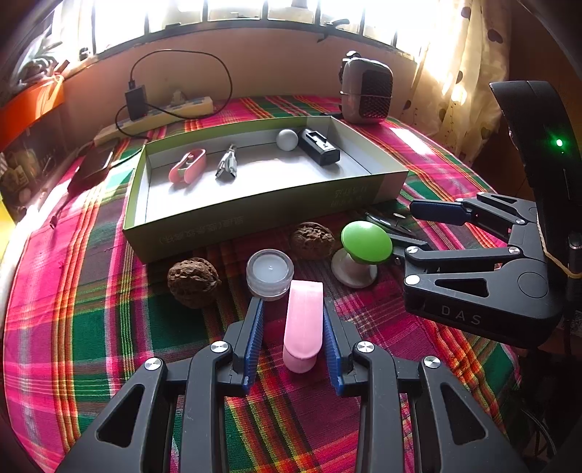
In camera coordinates, the point at 152,309 has a depth of 12 centimetres.
From the viewpoint of this photo, the point at 268,121 is 24 centimetres away.
Comparing the point at 193,66 with the point at 157,332, the nearer to the camera is the point at 157,332.
